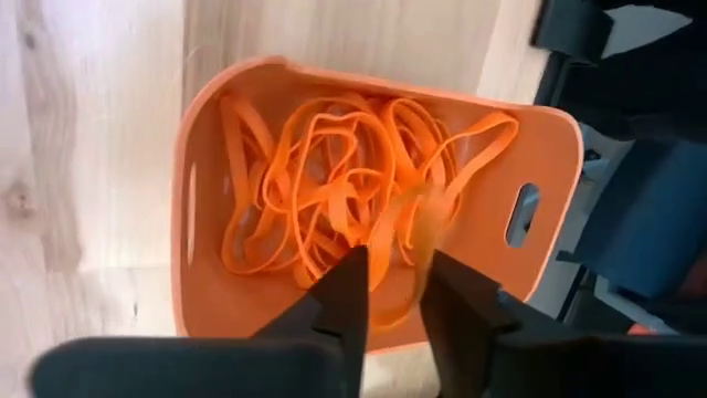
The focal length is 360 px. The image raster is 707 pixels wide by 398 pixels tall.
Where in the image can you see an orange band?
(425,226)

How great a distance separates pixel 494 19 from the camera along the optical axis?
178 mm

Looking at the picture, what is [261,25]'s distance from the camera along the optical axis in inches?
5.49

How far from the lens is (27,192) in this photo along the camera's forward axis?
13.0 centimetres

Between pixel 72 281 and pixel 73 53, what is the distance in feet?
0.295

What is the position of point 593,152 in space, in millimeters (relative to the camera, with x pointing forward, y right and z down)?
(1248, 834, -178)

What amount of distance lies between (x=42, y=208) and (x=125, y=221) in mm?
27

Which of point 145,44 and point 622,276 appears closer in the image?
point 145,44

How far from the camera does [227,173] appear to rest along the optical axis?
0.148 metres

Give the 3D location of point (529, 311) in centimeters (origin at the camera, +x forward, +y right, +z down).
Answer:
(6.6, 3.2, 2.0)

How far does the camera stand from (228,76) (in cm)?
8.6

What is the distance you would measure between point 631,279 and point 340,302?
1.128 m

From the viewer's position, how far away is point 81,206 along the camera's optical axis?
0.138 metres

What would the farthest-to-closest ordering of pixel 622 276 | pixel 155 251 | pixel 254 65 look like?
pixel 622 276
pixel 155 251
pixel 254 65

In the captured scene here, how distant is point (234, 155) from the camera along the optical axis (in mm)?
141

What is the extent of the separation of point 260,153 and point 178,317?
0.066 meters

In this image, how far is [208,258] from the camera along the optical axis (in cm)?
15.1
